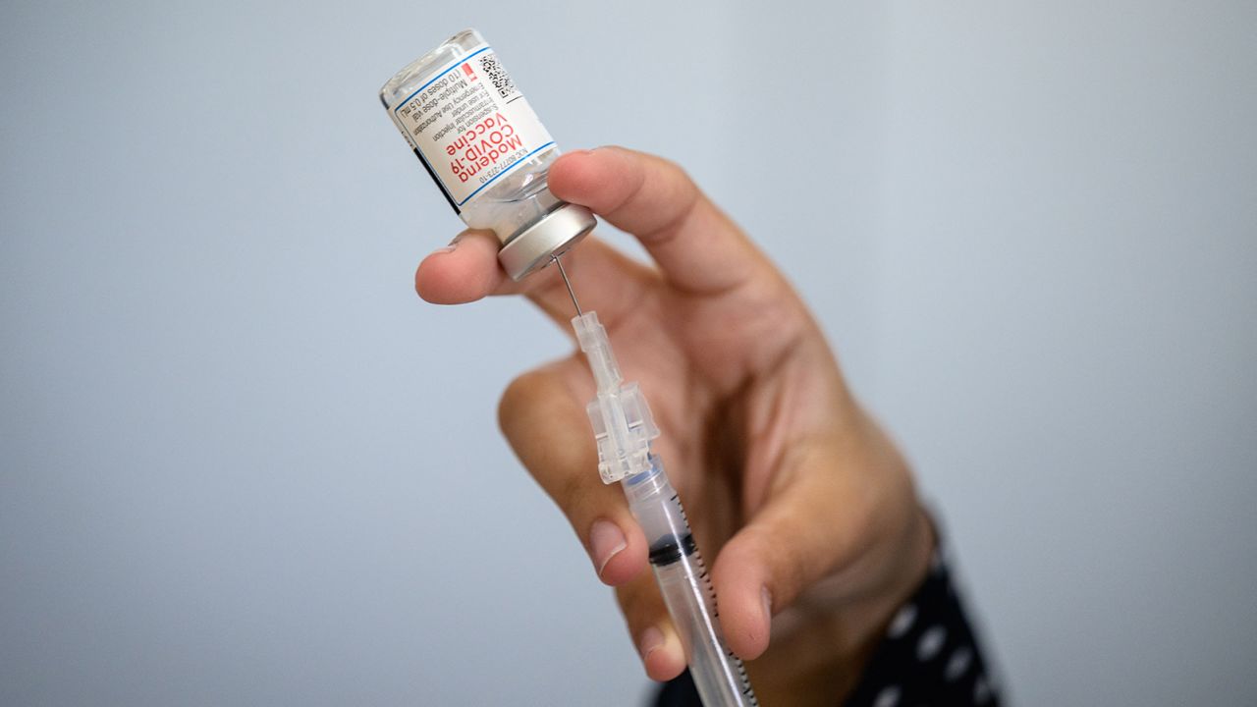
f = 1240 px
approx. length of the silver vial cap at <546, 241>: 0.8 in
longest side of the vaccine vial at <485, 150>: 1.8 in
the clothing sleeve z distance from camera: 12.7 in
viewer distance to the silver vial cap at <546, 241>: 9.3 in
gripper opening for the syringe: 0.4 in
